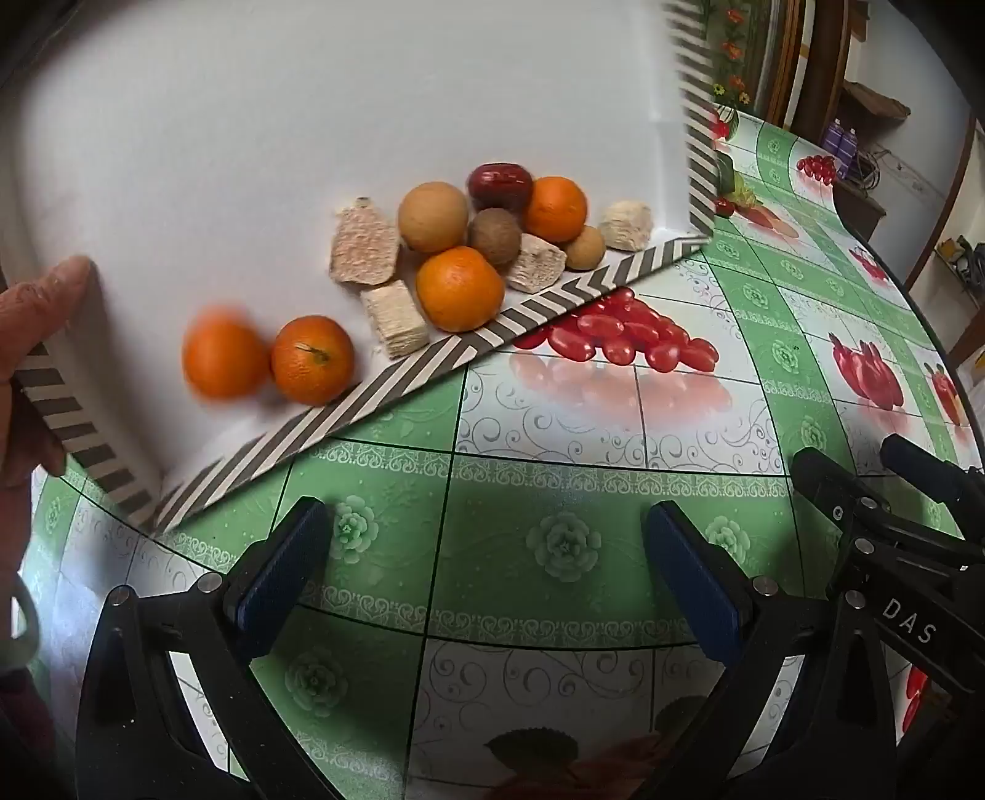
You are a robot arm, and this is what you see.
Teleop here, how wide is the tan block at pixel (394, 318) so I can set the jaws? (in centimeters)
Roughly 1.6 centimeters

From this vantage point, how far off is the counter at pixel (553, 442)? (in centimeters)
Roughly 12.9 centimeters

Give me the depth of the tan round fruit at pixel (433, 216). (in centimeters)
Roughly 11.7 centimeters

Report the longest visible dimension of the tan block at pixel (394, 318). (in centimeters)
Roughly 2.6 centimeters

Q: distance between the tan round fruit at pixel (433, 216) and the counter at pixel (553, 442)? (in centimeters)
Roughly 8.8 centimeters

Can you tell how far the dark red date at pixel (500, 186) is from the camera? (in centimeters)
Roughly 13.1 centimeters

